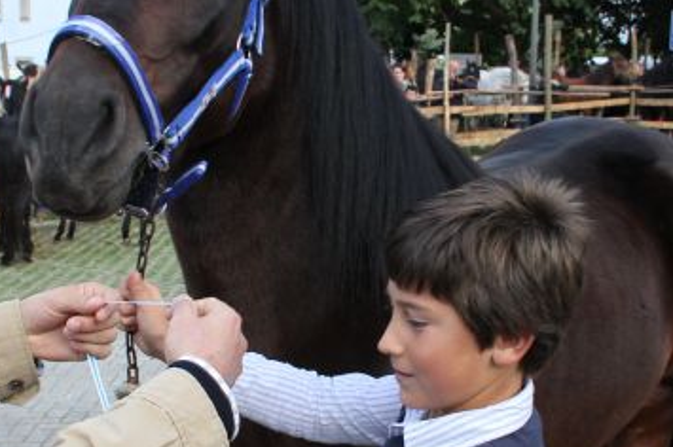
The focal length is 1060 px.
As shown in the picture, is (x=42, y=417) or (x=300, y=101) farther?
(x=42, y=417)

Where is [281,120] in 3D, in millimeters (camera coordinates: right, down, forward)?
(-111, -205, 2130)

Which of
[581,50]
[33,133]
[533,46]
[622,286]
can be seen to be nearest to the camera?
[33,133]

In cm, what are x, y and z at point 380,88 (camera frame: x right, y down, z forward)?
(9, -28, 222)

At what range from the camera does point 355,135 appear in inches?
84.4

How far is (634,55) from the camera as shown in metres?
28.1

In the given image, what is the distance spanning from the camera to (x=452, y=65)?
2280cm

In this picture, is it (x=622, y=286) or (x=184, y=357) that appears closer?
(x=184, y=357)

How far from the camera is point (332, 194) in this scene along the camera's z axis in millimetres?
2123

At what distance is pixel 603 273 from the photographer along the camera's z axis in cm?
293

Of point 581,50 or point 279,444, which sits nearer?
point 279,444

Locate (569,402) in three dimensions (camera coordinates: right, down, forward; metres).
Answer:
(0.58, 0.45, 2.67)

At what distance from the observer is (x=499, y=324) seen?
5.24 ft

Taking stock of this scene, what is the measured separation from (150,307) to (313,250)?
44 centimetres

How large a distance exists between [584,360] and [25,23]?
4748 cm

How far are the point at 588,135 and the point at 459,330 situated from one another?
2.17 m

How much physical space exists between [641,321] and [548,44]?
1546 centimetres

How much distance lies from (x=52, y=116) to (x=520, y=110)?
17.4 m

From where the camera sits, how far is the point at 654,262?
10.8 feet

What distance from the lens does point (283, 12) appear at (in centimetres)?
214

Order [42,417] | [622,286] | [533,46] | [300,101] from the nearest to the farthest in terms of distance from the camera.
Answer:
[300,101] → [622,286] → [42,417] → [533,46]

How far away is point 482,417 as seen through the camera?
1617 mm

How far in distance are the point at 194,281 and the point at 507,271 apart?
0.80m
